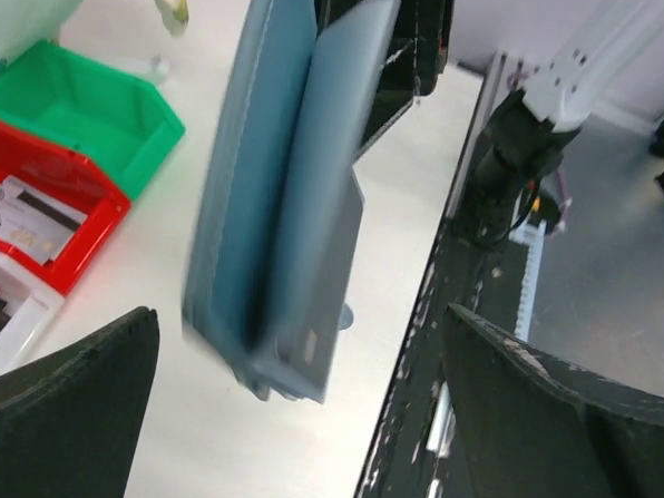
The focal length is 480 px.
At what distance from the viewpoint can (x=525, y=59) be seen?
0.824 metres

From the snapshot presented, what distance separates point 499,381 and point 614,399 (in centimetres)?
2.8

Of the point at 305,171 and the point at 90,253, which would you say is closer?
the point at 305,171

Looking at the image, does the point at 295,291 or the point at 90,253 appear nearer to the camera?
the point at 295,291

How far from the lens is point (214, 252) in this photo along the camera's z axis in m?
0.085

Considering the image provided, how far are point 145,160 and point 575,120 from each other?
1.487ft

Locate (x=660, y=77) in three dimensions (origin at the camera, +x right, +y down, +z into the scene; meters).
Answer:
(0.501, -0.263, 0.763)

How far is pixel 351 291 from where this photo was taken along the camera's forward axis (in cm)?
53.0

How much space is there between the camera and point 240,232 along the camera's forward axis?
0.091 metres

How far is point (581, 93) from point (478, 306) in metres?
0.243

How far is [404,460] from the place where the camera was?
0.453 meters

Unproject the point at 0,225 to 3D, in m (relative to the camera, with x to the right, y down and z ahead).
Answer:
(-0.338, -0.024, 0.469)

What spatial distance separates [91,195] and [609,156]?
72.5cm

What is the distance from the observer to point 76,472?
3.57 inches

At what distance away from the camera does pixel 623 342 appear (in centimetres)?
57.9

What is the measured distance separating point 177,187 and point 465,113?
0.438 metres

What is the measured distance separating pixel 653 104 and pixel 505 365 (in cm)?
87.9

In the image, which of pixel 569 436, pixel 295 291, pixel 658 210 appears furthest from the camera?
pixel 658 210

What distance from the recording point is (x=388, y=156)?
0.647m

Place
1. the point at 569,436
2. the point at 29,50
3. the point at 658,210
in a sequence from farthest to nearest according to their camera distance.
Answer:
the point at 658,210 > the point at 29,50 > the point at 569,436

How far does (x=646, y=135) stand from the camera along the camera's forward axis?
79.5cm

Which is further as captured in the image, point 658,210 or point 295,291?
point 658,210

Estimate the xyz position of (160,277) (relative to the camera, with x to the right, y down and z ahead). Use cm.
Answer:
(-17.7, 3.0, 48.8)
